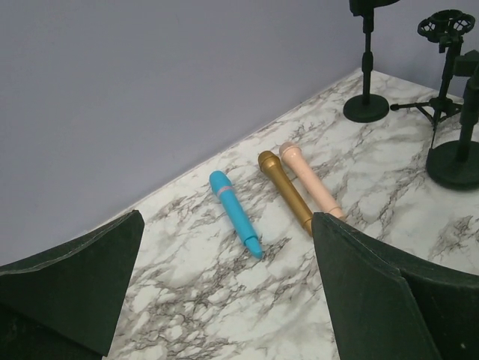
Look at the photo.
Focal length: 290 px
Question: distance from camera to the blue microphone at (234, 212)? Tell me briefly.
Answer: Depth: 58.5 cm.

